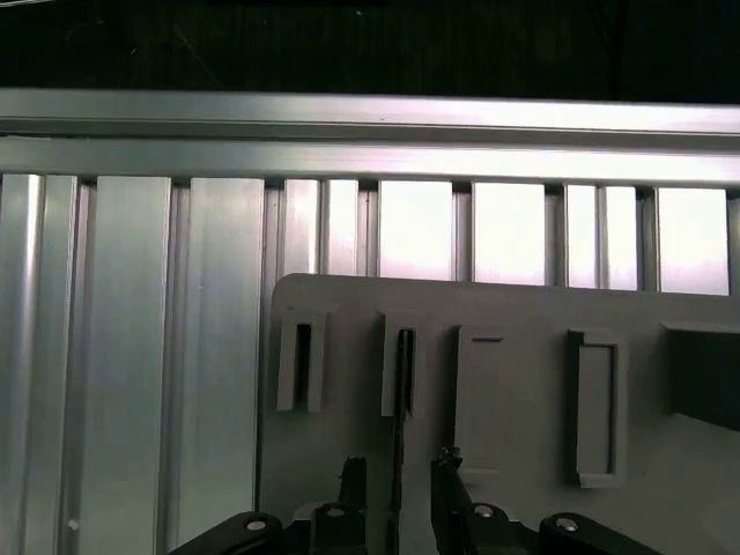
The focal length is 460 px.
(1) For this image, determine the depth of the table at 139,346. Answer in a sentence.
Solution: In camera coordinates, the table at 139,346 has a depth of 18.6 centimeters.
(2) How far back from the lens is the fixture block at 520,313? Answer in a sentence.
Solution: Looking through the camera, the fixture block at 520,313 is about 18.4 centimeters away.
(3) What's the distance from my viewpoint to the point at 367,437? Answer in a sentence.
Solution: From where the picture was taken, the point at 367,437 is about 18.1 centimeters away.
(4) Which one's further back, the point at 282,251 or the point at 227,60? Answer in a sentence.
Solution: Seen from the camera, of the point at 282,251 and the point at 227,60 the further one is the point at 227,60.
(5) What is the distance between the camera and the point at 568,399? Answer in a sentence.
Solution: The scene depth at the point at 568,399 is 18.1 centimeters.
